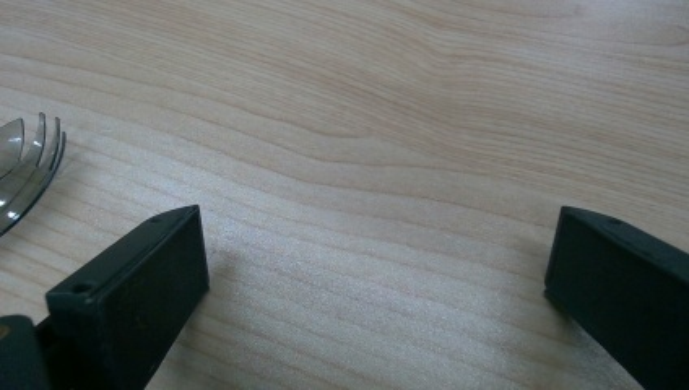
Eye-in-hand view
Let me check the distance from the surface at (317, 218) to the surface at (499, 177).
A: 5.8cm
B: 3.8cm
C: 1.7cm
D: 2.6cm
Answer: A
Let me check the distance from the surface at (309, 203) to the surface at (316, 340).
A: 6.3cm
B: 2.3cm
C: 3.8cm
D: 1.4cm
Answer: C
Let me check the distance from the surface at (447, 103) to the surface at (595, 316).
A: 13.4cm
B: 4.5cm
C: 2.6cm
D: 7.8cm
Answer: D
